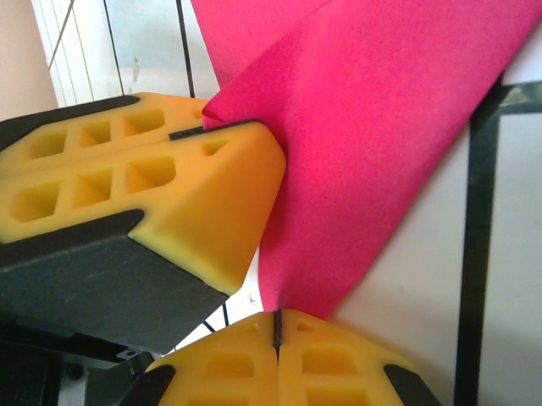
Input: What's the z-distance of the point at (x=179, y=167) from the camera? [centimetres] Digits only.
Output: 6.7
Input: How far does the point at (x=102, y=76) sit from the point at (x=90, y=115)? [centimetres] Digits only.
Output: 17.8
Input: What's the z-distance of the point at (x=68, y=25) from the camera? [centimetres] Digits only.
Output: 29.3
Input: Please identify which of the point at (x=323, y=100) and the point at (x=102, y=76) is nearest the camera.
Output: point at (x=323, y=100)
